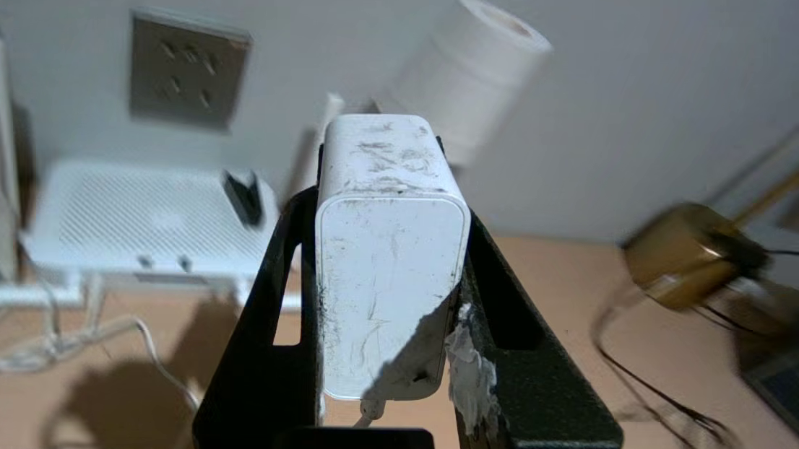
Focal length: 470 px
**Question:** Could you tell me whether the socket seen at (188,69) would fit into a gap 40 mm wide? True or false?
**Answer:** false

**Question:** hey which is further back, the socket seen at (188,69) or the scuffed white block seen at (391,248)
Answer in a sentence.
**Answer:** The socket is deeper.

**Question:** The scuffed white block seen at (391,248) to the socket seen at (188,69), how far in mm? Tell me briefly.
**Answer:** Somewhere around 328 mm.

